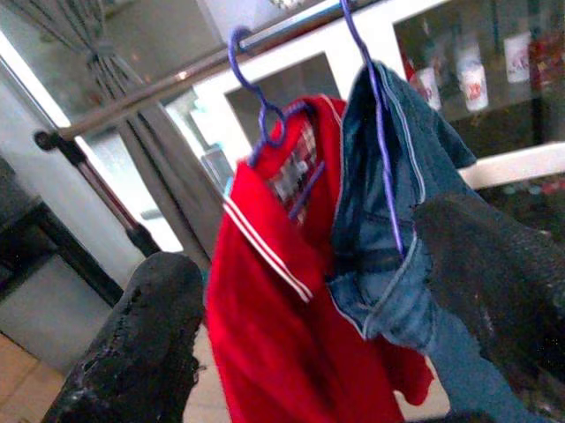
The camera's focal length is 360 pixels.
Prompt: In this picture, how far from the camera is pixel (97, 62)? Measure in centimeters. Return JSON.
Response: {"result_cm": 115.8}

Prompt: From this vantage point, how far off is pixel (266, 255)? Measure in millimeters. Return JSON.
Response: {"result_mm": 302}

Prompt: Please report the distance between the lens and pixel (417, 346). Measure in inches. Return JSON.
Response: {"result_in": 10.9}

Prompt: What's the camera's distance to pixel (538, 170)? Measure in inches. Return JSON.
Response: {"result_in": 26.7}

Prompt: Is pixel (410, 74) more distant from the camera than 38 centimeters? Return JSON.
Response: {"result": true}

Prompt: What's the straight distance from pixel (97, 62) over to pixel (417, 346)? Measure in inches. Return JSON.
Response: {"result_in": 50.0}

